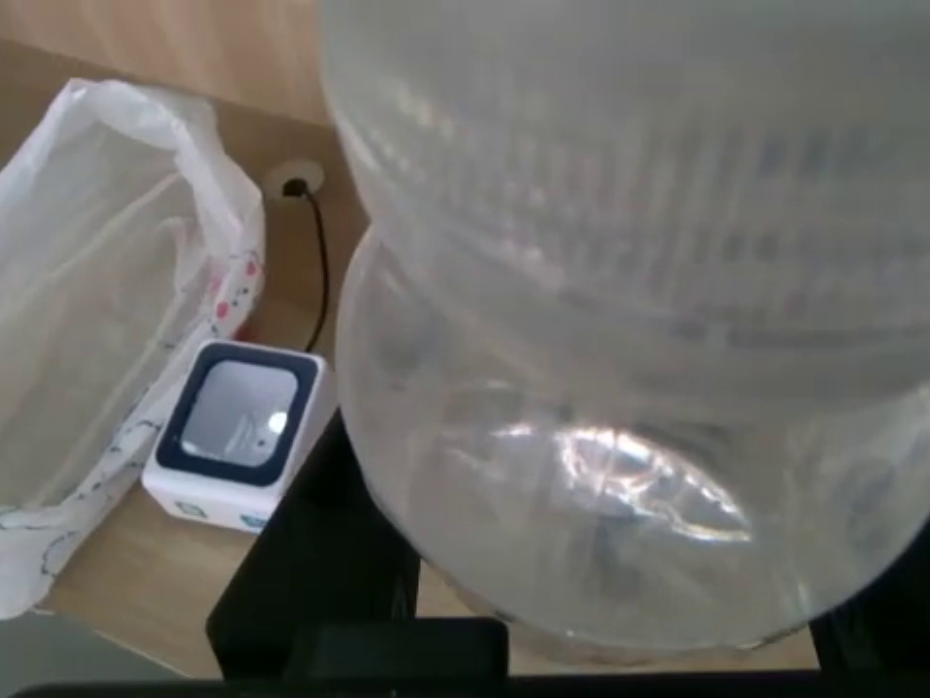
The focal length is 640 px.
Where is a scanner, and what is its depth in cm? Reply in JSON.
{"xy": [235, 437], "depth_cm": 43.0}
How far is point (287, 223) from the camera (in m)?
0.609
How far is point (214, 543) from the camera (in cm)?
44.7
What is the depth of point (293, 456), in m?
0.419
